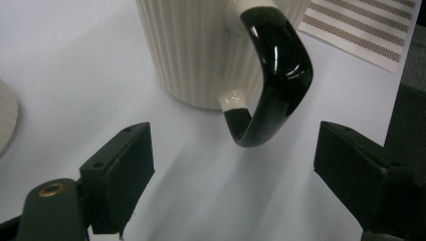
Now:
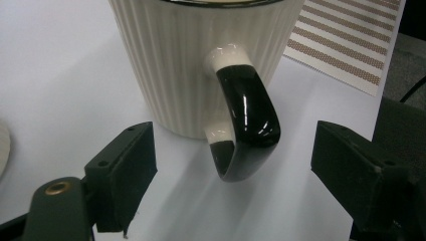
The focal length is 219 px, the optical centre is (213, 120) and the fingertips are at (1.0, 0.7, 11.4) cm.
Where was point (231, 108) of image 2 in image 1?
[260, 54]
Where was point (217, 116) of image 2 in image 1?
[233, 83]
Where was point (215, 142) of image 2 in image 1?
[229, 109]
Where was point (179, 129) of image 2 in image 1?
[191, 98]
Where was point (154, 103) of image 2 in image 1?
[166, 71]
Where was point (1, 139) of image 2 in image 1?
[5, 109]
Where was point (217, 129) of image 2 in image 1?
[231, 95]
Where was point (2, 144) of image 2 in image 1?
[5, 115]
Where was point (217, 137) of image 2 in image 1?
[231, 103]
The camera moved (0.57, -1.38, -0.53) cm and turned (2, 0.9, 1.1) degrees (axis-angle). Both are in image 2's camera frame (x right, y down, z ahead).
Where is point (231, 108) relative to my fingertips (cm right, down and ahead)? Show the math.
Same point in image 1: (260, 54)
Lens distortion: small
Without the rotation = (260, 54) rotated by (-2, -0.9, -1.1) degrees = (255, 62)
Disparity in y = 62 - 108 = -46 px
Pixels from centre = 62 - 120 = -58 px
Depth = (focal length × move down - pixels from centre × move ahead) / disparity = (219 × (-1.38) - (-58) × (-0.53)) / (-46) = (-302.22 - 30.74) / (-46) = -332.96 / (-46) = 7.2 cm
Right of the camera = (x - centre x) × depth / focal length = (231 - 213) × 7.2 / 219 = 0.6 cm
Down from the camera = (y - centre y) × depth / focal length = (108 - 120) × 7.2 / 219 = -0.4 cm
From the fingertips = (right, down, depth) - fingertips = (0.6, -0.4, 7.2) - (1.0, 0.7, 11.4) = (-0.4, -1.1, -4.2) cm
Would the fingertips close on that exact spot? no
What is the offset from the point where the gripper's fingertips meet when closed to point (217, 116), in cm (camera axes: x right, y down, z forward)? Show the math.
Same point in image 1: (233, 83)
Lens distortion: small
Without the rotation = (233, 83) rotated by (-2, -0.9, -1.1) degrees = (229, 91)
Disparity in y = 91 - 116 = -25 px
Pixels from centre = 91 - 120 = -29 px
Depth = (focal length × move down - pixels from centre × move ahead) / disparity = (219 × (-1.38) - (-29) × (-0.53)) / (-25) = (-302.22 - 15.37) / (-25) = -317.59 / (-25) = 12.7 cm
Right of the camera = (x - centre x) × depth / focal length = (217 - 213) × 12.7 / 219 = 0.2 cm
Down from the camera = (y - centre y) × depth / focal length = (116 - 120) × 12.7 / 219 = -0.2 cm
From the fingertips = (right, down, depth) - fingertips = (0.2, -0.2, 12.7) - (1.0, 0.7, 11.4) = (-0.8, -0.9, 1.3) cm
Would the fingertips close on that exact spot? no
